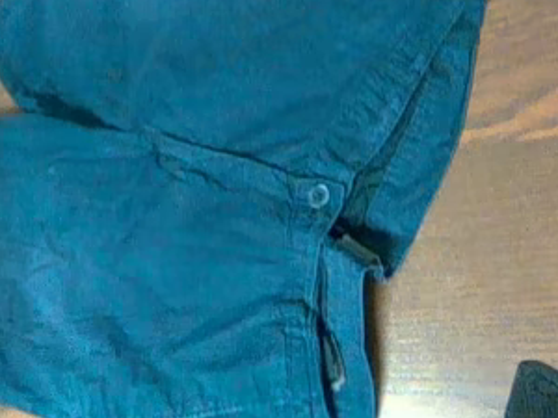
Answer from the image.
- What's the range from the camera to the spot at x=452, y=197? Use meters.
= 0.447
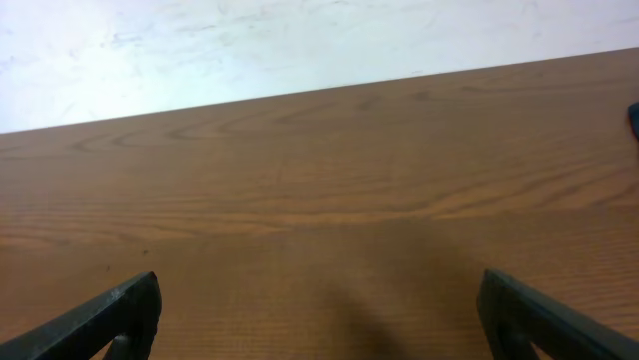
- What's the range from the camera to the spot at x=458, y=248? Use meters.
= 0.286
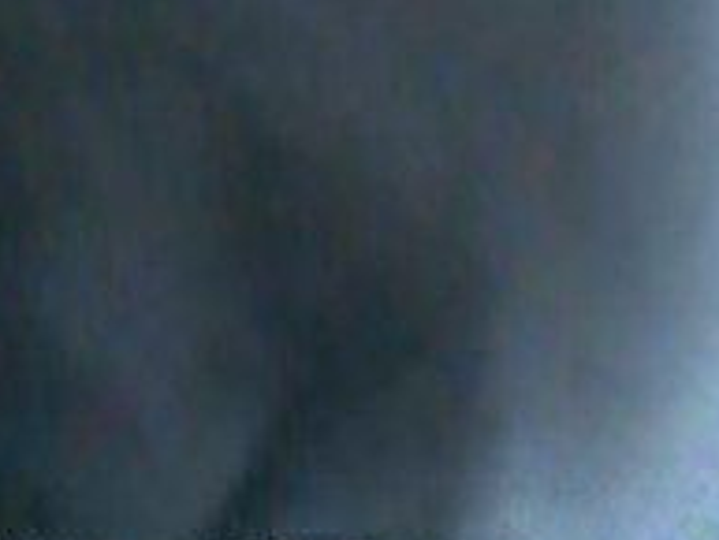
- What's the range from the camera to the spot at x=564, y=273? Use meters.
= 0.103
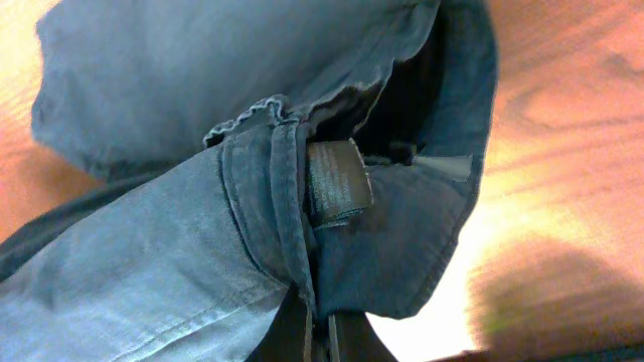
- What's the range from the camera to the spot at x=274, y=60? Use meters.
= 0.305
